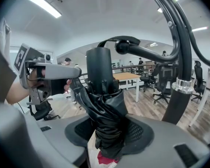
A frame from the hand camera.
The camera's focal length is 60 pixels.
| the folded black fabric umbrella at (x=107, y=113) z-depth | 7.0 centimeters |
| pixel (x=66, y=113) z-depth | 149.7 centimeters |
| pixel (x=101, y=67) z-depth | 7.4 centimeters |
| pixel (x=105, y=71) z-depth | 7.7 centimeters |
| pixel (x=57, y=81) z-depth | 13.0 centimeters |
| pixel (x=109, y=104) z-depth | 6.9 centimeters |
